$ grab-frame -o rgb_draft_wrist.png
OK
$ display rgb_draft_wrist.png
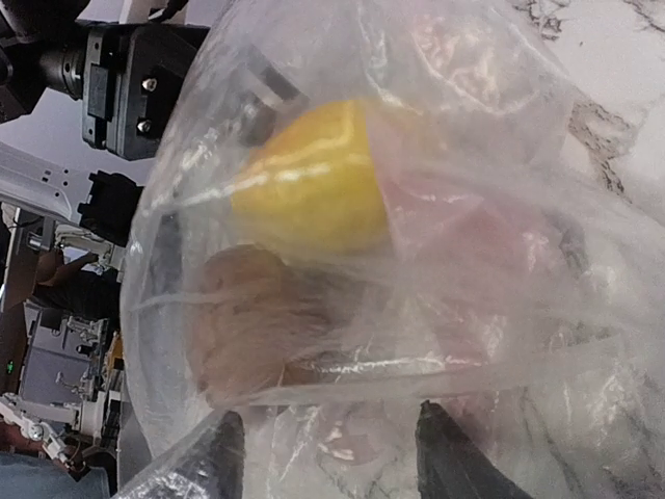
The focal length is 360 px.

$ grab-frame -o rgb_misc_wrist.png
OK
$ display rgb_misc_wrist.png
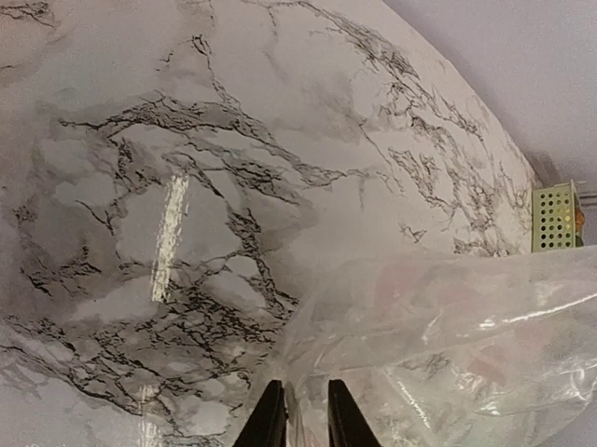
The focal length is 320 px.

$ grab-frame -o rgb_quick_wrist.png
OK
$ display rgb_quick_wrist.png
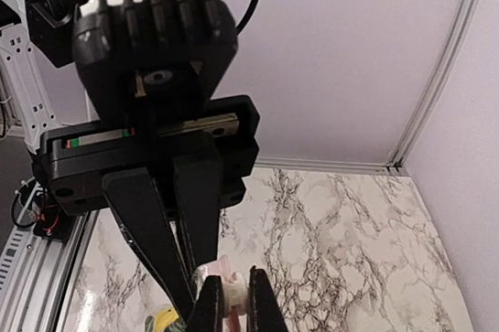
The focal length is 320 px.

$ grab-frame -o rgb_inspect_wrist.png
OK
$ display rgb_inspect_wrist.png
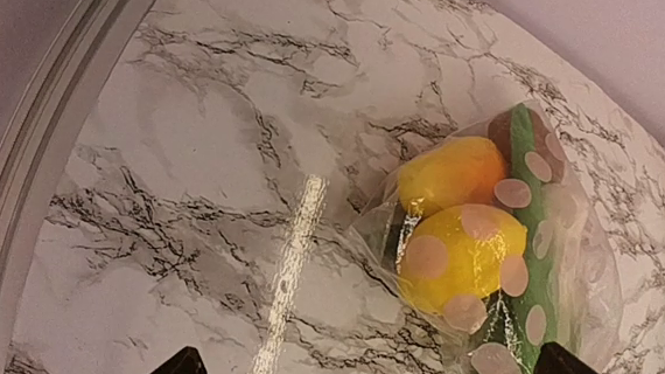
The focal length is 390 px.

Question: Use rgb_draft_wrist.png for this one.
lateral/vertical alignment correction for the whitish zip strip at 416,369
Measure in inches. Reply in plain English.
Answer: Move the gripper 1.1 in to the right and 0.2 in up.

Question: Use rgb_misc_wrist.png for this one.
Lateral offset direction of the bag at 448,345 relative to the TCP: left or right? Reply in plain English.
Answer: Going by the photo, right.

